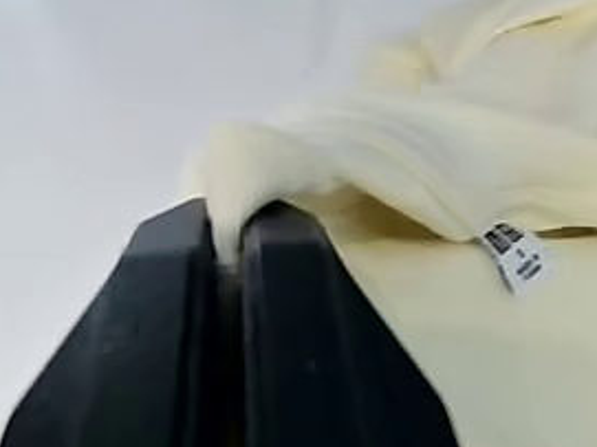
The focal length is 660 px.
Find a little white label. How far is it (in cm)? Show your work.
Position in the image: (516, 249)
Opposite edges: (497, 223), (536, 281)
Span in pixels = √((536 - 497)² + (281 - 223)²) = 70 px
Real span ≈ 2.0 cm
Distance from the camera = focal length · real span / span in pixels = 660 · 2.0 / 70 = 18.9 cm
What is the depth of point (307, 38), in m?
0.378
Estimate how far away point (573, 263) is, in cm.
19.5
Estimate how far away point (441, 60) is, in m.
0.302
